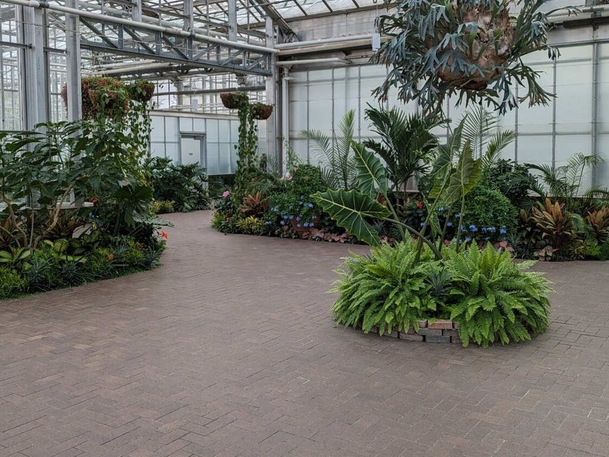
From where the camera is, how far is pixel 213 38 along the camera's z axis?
42.9 feet

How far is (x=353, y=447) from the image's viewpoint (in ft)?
12.0

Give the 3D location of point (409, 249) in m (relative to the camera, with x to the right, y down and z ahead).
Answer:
(1.05, 0.21, 6.46)

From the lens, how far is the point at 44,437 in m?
3.74

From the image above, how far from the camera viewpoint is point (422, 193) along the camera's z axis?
1143cm

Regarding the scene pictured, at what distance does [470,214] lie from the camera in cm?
1025

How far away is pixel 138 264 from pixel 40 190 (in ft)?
5.82

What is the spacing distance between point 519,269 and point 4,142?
7.17 m

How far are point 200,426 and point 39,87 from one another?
7.31m

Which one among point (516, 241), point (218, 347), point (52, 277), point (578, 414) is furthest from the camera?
point (516, 241)

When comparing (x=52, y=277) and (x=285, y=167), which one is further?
(x=285, y=167)

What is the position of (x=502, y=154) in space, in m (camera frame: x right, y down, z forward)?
(4.06, -1.54, 13.11)

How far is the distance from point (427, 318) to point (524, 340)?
86 centimetres

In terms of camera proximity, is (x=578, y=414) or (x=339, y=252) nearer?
(x=578, y=414)

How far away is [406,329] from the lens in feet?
18.4

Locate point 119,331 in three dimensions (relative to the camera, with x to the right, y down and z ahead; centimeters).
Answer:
(-172, 95, 593)

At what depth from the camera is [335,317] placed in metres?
6.22

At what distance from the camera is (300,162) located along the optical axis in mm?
13573

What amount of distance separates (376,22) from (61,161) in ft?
16.4

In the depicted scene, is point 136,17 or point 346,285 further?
point 136,17

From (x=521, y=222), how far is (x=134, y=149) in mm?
6324

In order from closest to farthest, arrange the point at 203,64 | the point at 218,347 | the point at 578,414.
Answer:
1. the point at 578,414
2. the point at 218,347
3. the point at 203,64

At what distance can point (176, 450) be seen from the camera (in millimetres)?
3600
